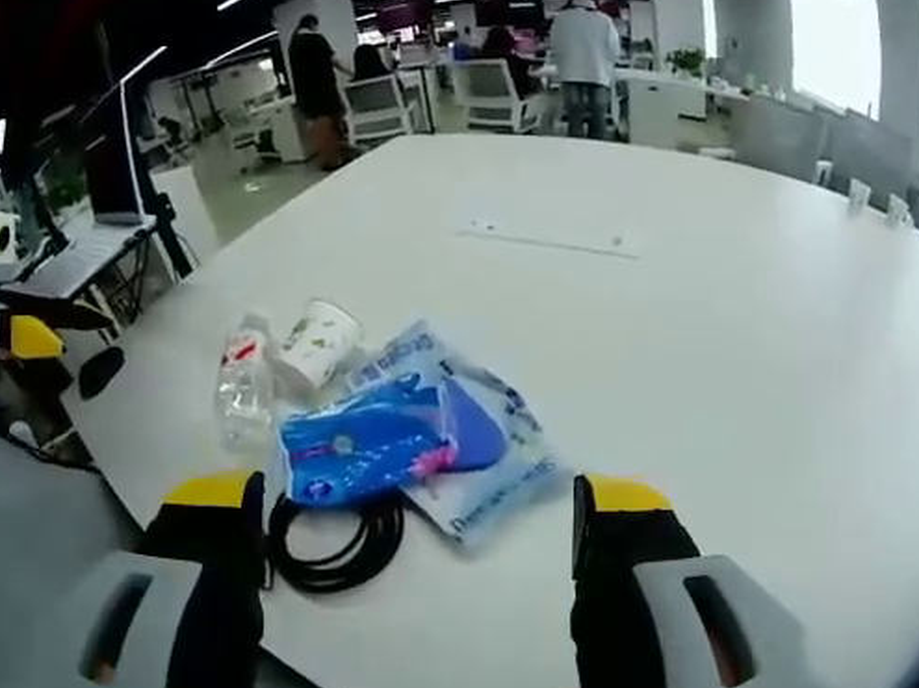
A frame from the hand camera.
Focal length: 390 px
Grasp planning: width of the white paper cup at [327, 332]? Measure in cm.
I'd estimate 5.8 centimetres.
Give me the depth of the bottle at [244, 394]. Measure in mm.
Close to 344 millimetres.
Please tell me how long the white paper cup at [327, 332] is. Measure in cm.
I'd put the white paper cup at [327, 332] at 9.0 centimetres.
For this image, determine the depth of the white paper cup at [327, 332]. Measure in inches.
14.9 inches or so.
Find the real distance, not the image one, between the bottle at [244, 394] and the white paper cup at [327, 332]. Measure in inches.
Around 4.1 inches.
